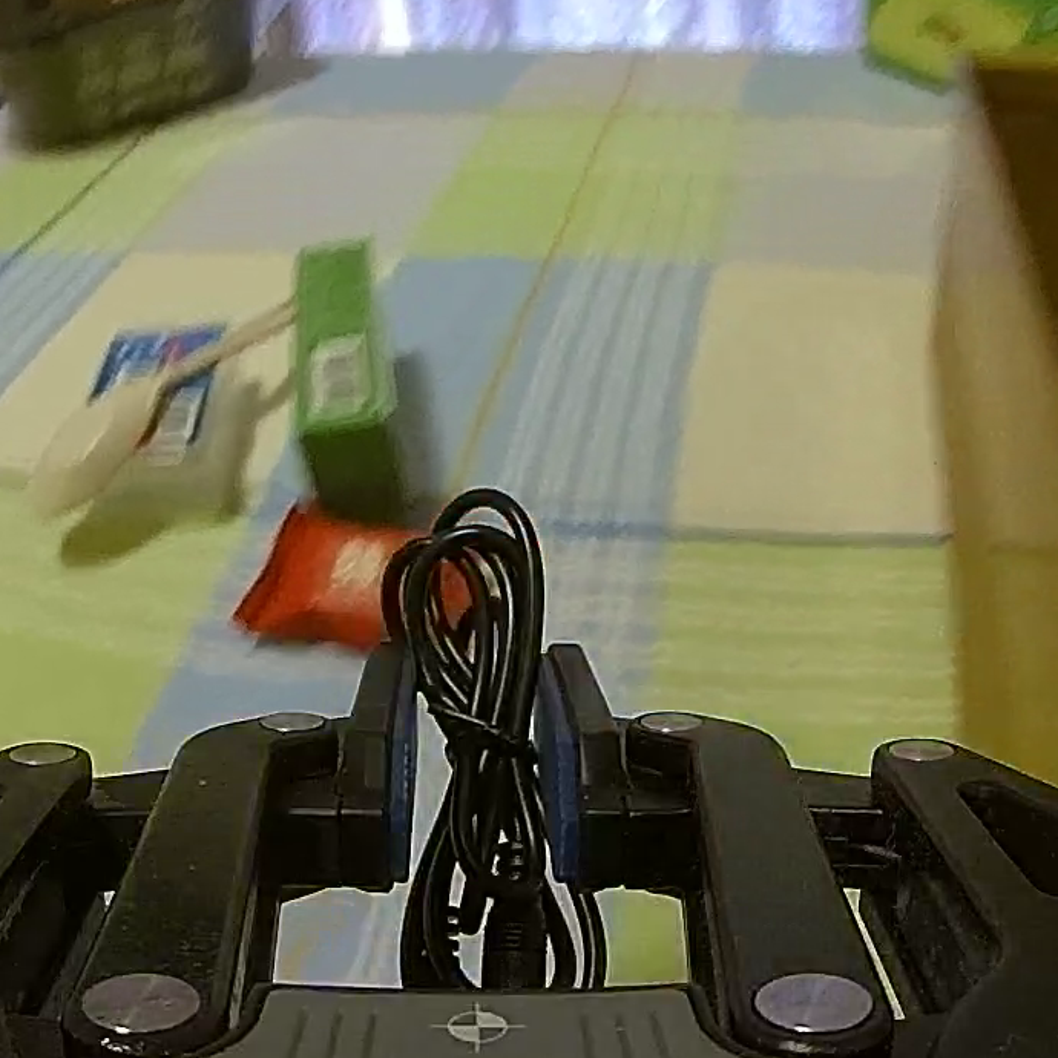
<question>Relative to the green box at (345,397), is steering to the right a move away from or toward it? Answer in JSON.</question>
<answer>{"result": "away from"}</answer>
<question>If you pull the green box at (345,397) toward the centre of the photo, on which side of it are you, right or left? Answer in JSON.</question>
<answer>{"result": "right"}</answer>
